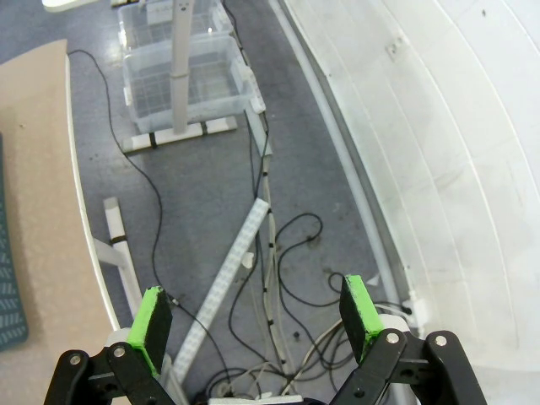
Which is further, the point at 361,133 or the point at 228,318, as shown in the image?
the point at 361,133

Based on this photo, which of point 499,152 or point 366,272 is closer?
point 499,152

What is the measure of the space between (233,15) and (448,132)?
4.347 ft

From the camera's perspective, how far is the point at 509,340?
0.754 meters

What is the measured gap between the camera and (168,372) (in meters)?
0.977

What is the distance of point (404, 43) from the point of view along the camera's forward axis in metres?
0.913

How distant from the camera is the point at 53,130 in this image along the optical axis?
30.8 cm

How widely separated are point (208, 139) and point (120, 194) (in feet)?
1.453

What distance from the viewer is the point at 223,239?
3.959 ft

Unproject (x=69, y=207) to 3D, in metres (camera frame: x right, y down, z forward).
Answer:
(-0.226, -0.005, 0.297)

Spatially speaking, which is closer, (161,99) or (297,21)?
(161,99)

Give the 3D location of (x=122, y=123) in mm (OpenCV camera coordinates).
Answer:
(-651, -389, 1217)

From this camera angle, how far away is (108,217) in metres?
1.104

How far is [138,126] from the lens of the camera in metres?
1.146

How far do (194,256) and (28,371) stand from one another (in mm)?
928

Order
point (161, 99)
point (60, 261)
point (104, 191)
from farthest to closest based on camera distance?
point (161, 99), point (104, 191), point (60, 261)

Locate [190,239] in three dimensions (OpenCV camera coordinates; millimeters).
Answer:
(-313, 109, 1178)

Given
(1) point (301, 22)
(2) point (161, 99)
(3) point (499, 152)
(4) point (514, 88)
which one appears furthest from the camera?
(1) point (301, 22)

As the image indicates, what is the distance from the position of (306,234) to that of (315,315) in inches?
13.53

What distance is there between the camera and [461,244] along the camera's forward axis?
0.937 m

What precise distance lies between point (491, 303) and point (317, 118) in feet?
3.671

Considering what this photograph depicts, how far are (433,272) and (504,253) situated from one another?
36.8cm

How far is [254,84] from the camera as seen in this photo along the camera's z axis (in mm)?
1292
